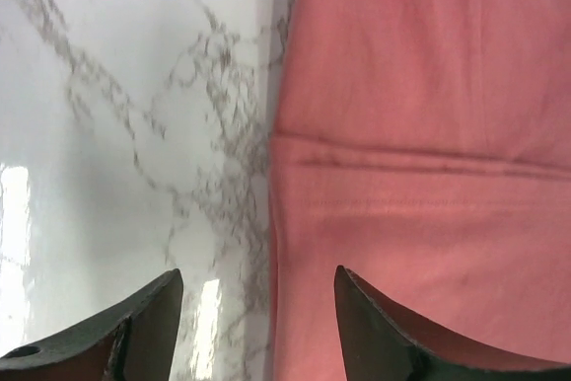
the fabric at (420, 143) axial distance ahead of gripper ... 3.0 inches
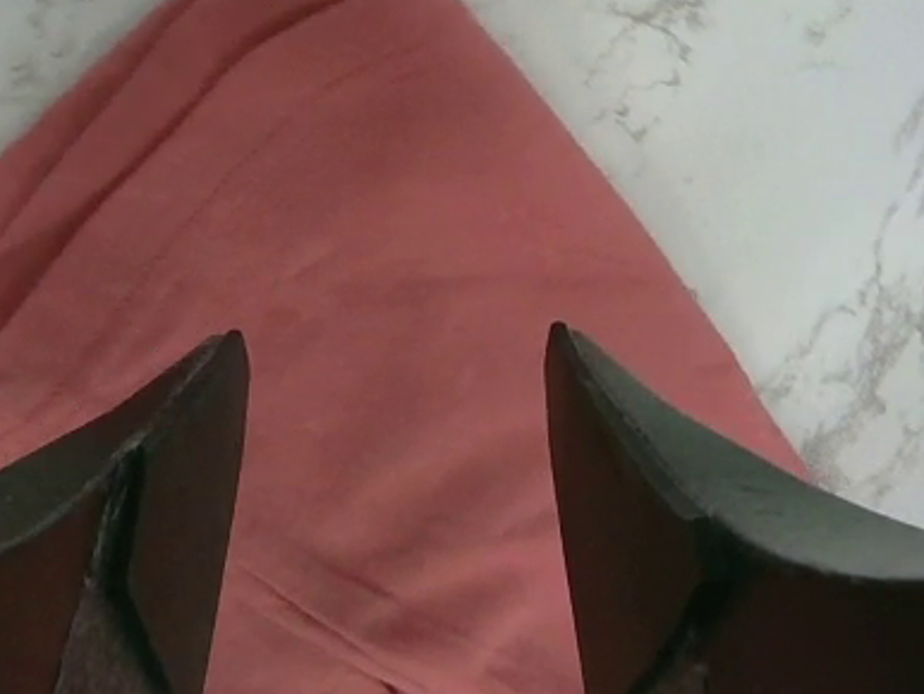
the cloth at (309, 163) axial distance ahead of gripper ... 2.1 inches
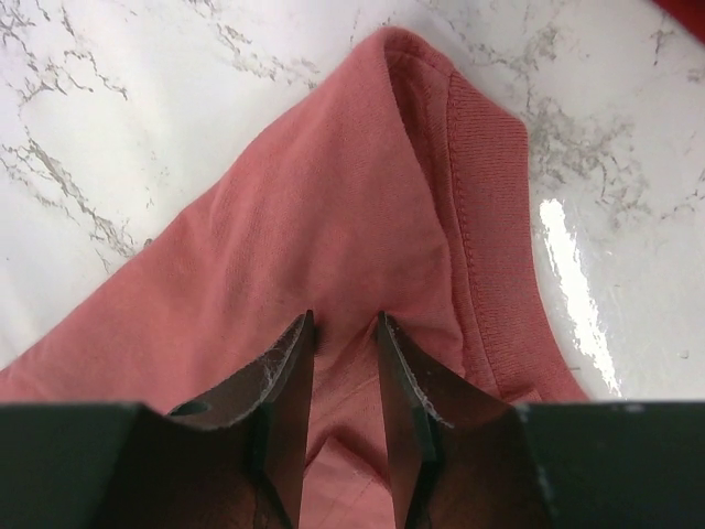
the fabric at (380, 197) axial distance ahead of gripper ... 0.9 inches
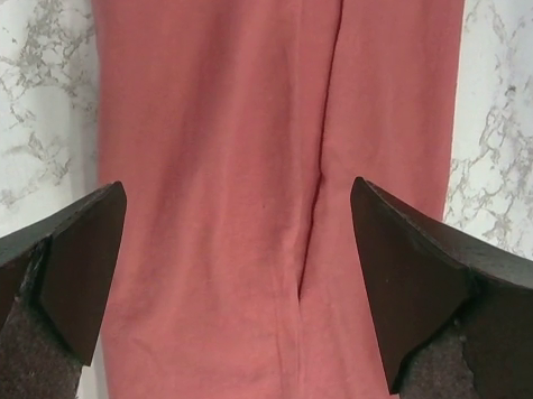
the fabric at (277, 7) axial distance ahead of gripper ... 5.5 inches
